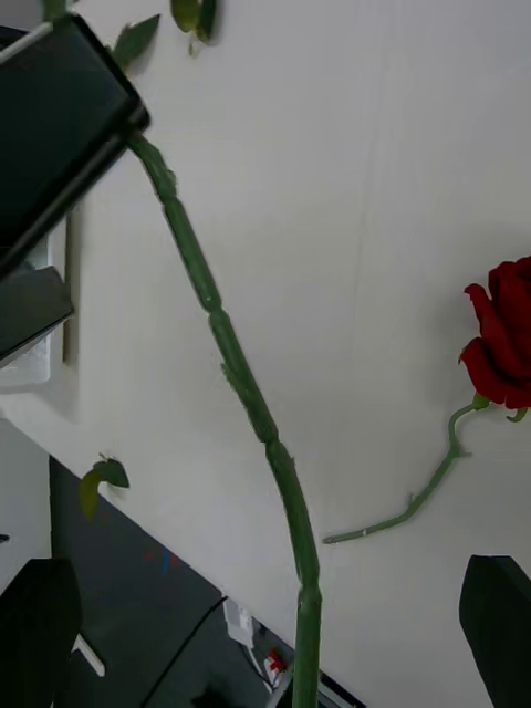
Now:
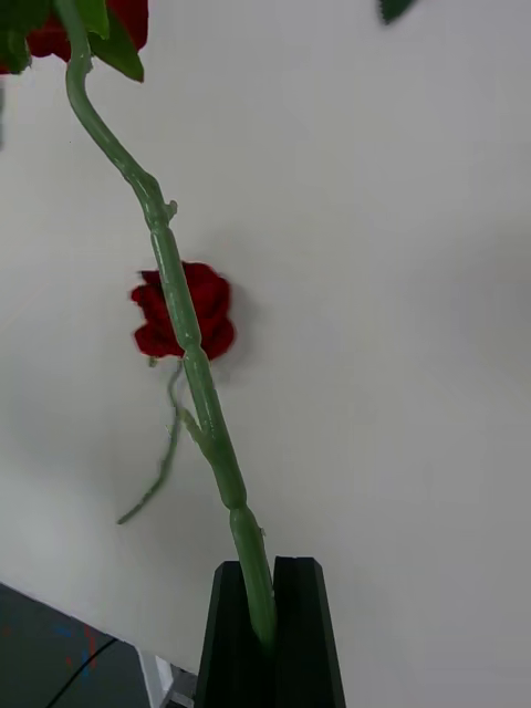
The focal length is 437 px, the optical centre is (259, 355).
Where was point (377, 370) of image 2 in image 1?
out of view
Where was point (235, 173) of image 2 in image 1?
out of view
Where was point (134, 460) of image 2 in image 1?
[365, 482]
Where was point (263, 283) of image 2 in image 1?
out of view
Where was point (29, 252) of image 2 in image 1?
[243, 188]
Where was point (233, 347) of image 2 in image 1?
out of view
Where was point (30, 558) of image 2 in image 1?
[192, 529]
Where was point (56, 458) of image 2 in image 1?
[246, 442]
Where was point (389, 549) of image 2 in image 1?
out of view
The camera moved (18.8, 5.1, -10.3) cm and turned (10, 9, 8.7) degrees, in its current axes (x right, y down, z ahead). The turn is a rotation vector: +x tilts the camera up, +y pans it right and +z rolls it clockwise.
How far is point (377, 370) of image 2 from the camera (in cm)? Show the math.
Same point in image 1: out of view, so can't triangulate
Estimated depth ≈ 32.3 cm
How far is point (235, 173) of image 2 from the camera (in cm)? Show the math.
Same point in image 1: out of view, so can't triangulate
Estimated depth ≈ 38.0 cm
